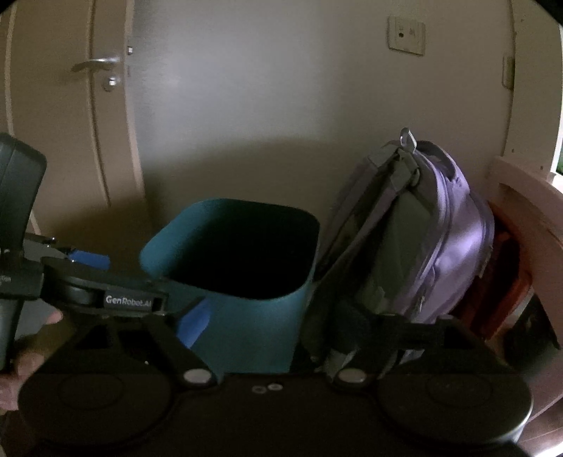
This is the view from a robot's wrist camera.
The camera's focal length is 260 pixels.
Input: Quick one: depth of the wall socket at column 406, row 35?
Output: 371mm
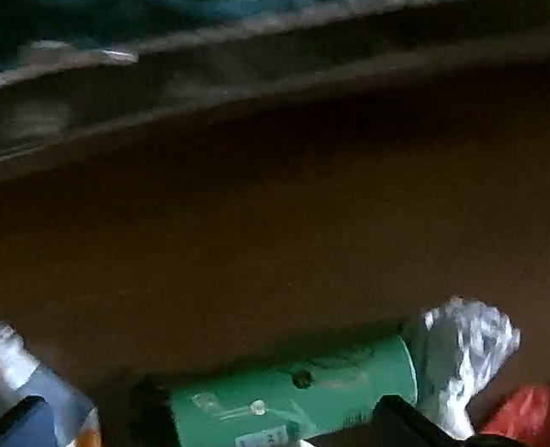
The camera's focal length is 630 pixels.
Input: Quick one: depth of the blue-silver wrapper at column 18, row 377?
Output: 309mm
